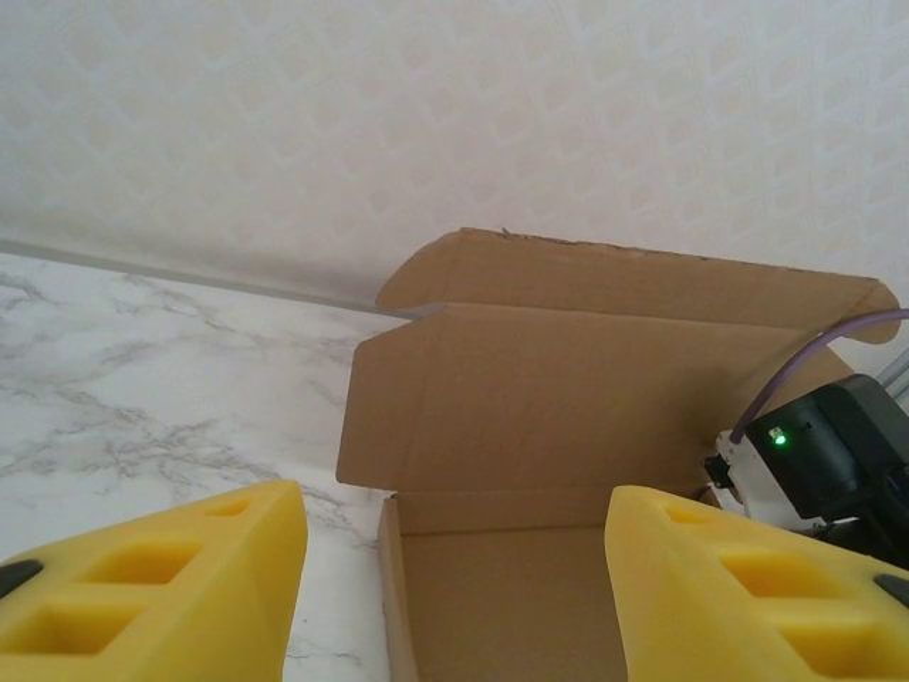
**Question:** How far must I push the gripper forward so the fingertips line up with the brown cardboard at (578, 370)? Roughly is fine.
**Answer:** about 9 inches

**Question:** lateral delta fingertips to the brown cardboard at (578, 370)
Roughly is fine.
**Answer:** right: 3 inches

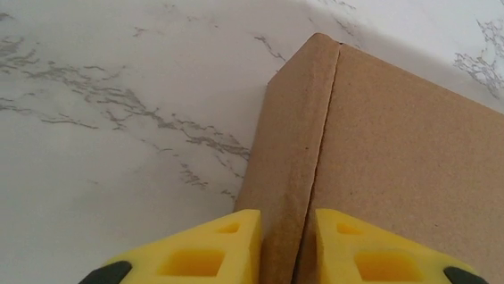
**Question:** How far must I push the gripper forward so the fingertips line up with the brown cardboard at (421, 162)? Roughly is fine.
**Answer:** about 1 inch

